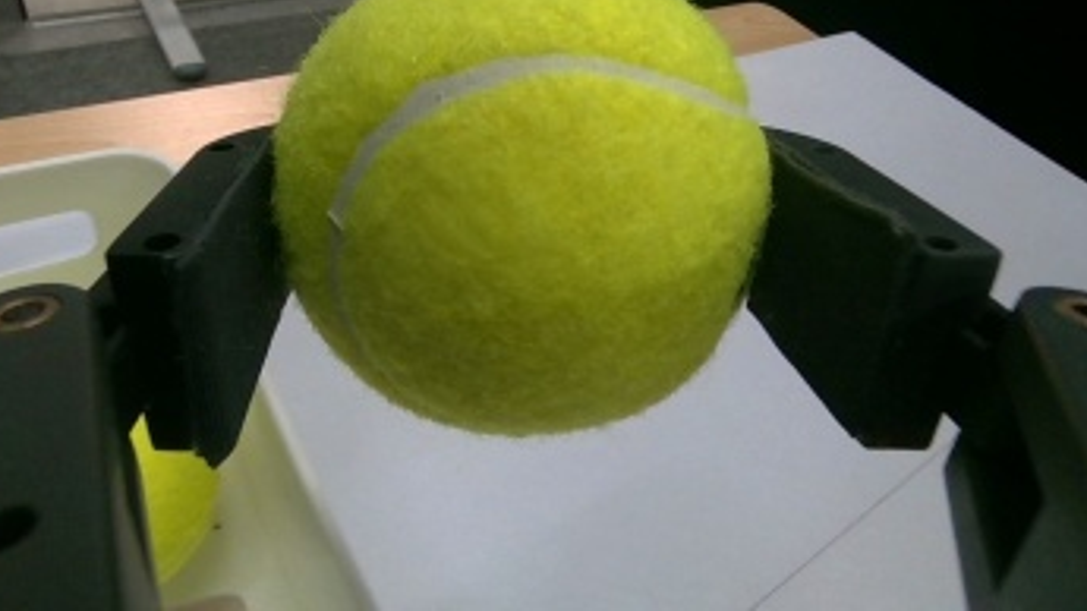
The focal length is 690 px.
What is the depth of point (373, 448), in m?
0.270
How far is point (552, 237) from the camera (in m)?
0.078
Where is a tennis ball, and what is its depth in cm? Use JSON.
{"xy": [521, 181], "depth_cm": 7.7}
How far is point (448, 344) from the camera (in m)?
0.083
